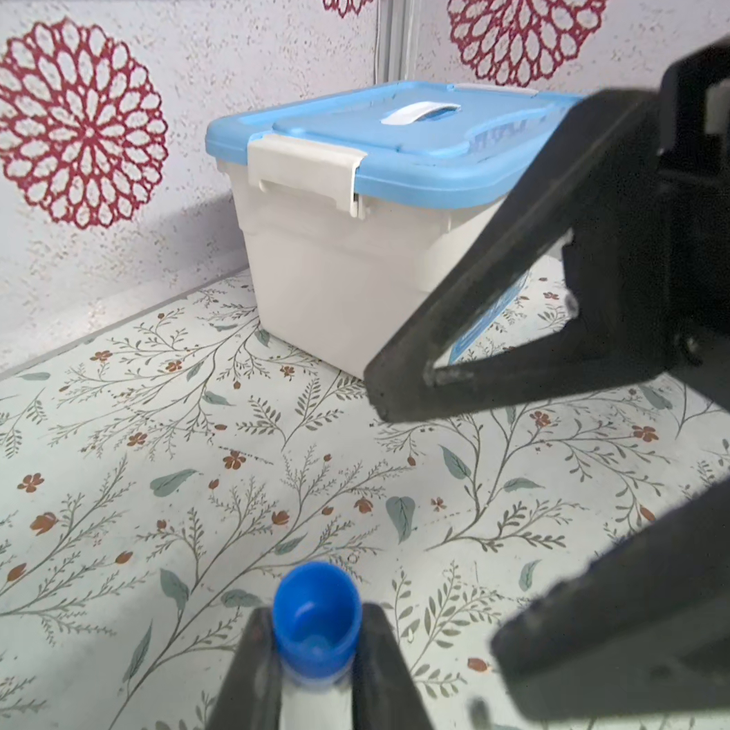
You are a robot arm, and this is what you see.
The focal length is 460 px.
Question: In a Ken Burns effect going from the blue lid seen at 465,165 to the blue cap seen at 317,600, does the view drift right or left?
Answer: Left

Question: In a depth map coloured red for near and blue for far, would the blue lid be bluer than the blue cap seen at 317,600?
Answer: Yes

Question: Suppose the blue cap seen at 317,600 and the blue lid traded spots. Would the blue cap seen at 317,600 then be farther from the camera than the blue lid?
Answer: Yes

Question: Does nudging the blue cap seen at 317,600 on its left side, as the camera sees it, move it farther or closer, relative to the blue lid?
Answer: Closer

